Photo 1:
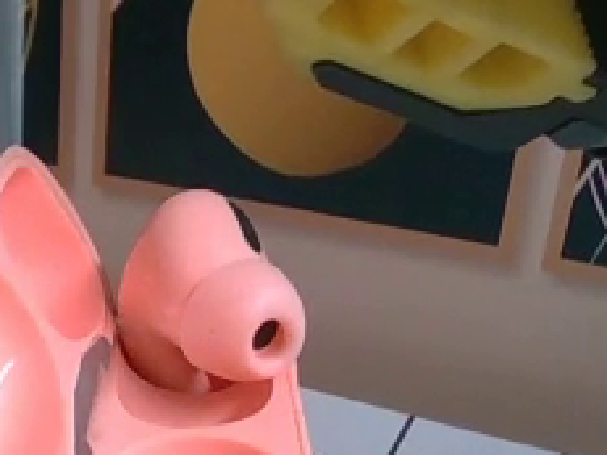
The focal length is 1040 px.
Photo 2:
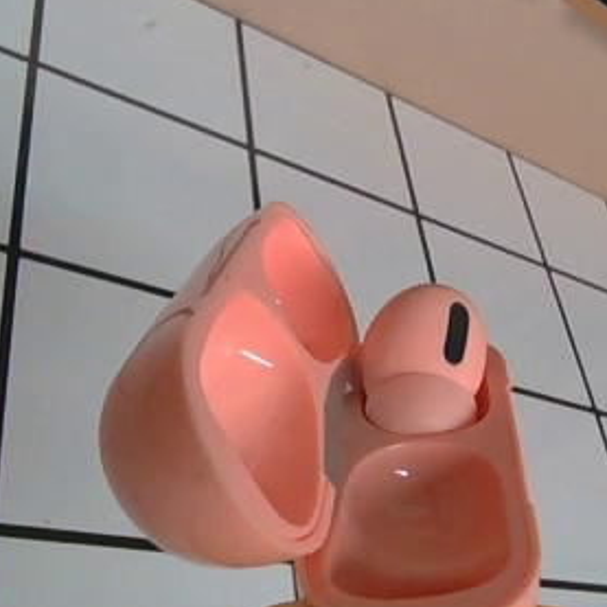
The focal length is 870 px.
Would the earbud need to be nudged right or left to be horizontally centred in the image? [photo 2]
Left.

